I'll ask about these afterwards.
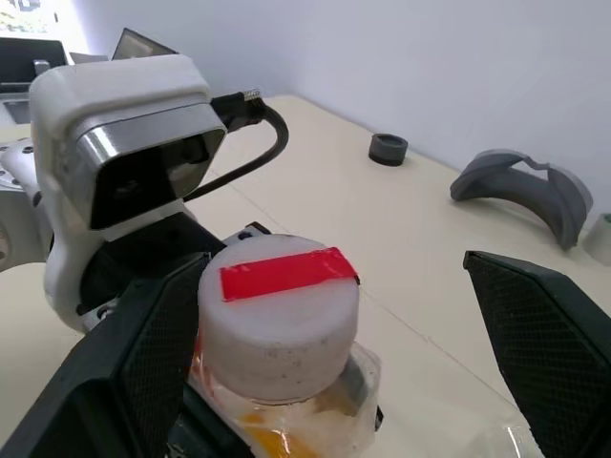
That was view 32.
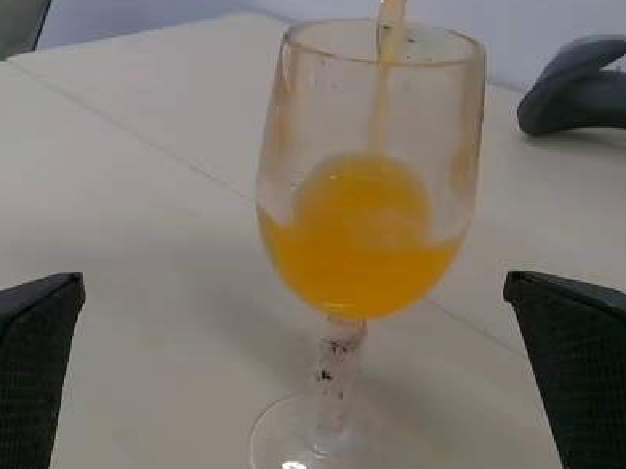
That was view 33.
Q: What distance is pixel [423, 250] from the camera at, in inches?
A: 7.4
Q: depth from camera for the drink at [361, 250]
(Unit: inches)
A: 7.2
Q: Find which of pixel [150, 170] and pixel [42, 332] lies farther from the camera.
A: pixel [150, 170]
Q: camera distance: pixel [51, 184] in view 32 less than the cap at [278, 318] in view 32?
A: no
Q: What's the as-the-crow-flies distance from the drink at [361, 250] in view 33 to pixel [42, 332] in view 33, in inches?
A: 4.5
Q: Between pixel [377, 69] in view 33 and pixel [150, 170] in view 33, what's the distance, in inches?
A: 14.3
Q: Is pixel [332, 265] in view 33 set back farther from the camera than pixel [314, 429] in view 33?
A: no
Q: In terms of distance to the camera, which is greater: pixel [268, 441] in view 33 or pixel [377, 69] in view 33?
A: pixel [268, 441] in view 33
